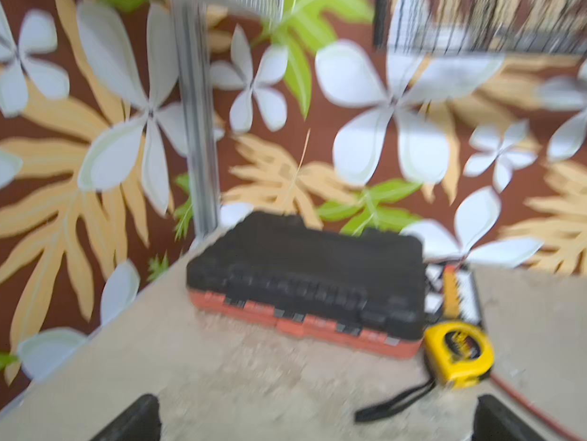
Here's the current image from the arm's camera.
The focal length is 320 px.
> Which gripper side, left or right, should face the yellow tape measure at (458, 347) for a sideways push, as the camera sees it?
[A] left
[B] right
[B] right
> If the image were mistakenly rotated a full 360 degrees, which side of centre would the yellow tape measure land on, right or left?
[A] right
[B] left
[A] right
